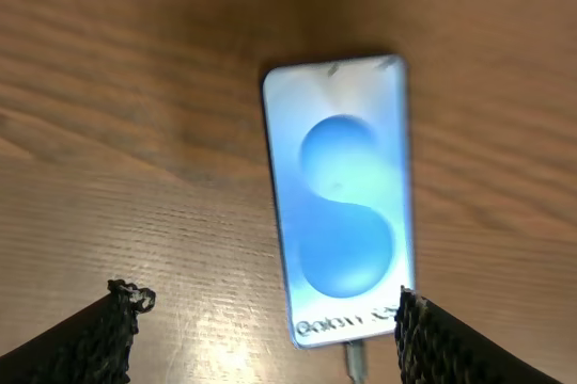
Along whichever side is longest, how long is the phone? 15.7 cm
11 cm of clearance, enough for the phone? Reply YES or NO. YES
